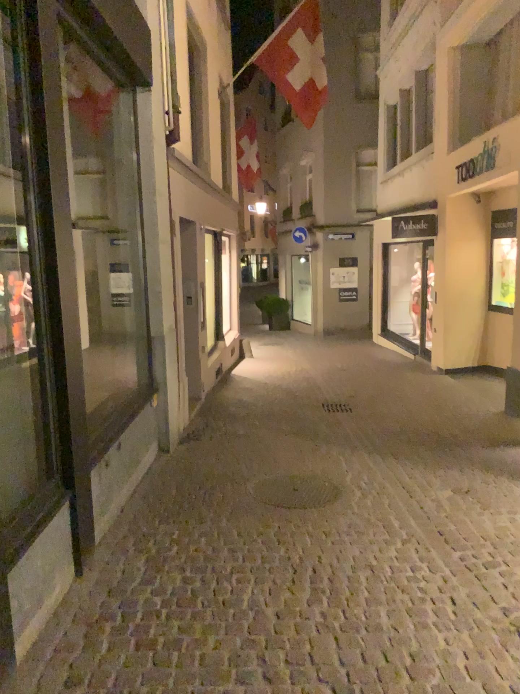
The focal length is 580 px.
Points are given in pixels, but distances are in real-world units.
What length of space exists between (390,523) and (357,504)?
0.37 meters

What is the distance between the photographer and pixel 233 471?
475 cm

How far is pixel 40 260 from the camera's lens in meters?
2.79

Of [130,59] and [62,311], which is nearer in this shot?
[62,311]

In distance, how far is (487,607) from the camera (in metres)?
2.74

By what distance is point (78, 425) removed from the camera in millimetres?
2943

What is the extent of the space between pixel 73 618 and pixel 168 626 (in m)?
0.45

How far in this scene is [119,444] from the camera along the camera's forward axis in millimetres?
4055

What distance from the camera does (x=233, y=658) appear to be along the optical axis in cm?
236

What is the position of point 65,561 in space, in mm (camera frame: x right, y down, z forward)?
(-975, 1114, 2912)

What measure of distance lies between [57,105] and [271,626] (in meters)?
2.61

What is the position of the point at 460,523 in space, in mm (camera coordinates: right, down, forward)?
(1283, 1169, 3686)

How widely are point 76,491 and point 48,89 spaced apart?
6.46ft

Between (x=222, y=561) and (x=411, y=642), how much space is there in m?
1.13

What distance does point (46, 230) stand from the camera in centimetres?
279

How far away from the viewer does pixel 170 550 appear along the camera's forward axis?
3336 mm

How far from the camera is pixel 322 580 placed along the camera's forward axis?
300 cm

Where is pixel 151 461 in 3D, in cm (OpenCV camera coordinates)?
(-91, 104, 494)

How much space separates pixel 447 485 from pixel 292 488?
116 cm
